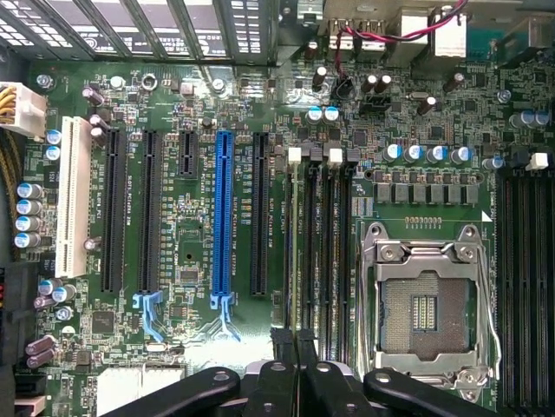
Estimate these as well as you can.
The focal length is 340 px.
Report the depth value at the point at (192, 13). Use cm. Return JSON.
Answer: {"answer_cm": 15.5}
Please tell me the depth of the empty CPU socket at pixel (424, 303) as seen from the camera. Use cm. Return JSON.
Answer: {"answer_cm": 19.5}
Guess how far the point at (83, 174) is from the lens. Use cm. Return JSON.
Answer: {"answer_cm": 18.7}
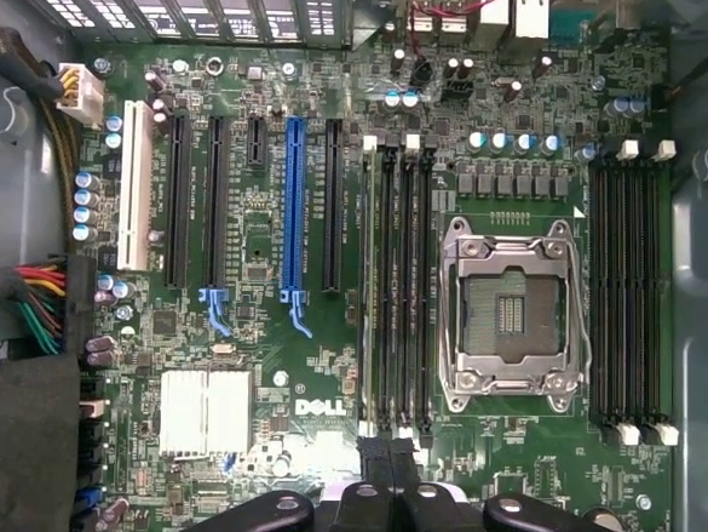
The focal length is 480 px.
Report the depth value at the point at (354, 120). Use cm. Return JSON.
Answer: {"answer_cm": 26.0}
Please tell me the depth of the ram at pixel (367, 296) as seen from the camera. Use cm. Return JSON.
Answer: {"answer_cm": 25.2}
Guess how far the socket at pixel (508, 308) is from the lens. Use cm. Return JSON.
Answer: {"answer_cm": 25.1}
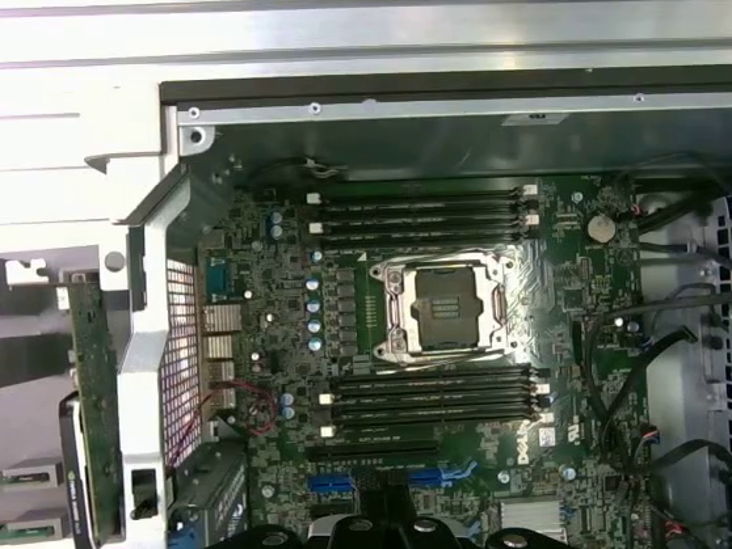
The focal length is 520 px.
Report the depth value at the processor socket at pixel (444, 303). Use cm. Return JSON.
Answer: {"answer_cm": 36.0}
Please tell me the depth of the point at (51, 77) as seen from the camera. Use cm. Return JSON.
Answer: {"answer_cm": 38.2}
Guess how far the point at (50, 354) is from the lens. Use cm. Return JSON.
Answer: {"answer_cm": 35.2}
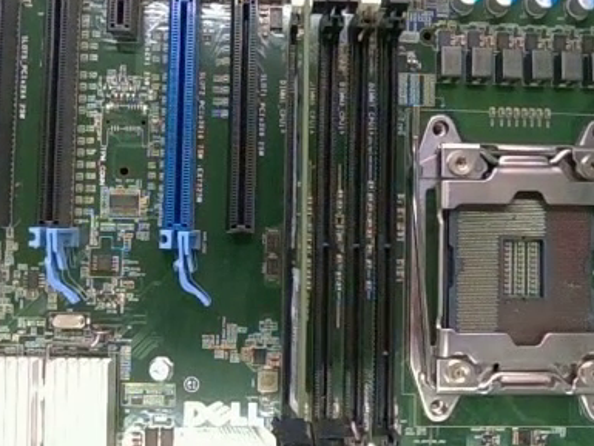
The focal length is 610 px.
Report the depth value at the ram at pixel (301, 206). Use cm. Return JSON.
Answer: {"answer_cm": 20.2}
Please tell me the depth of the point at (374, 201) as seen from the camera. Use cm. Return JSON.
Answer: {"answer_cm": 20.6}
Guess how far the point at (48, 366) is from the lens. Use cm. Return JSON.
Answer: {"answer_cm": 19.3}
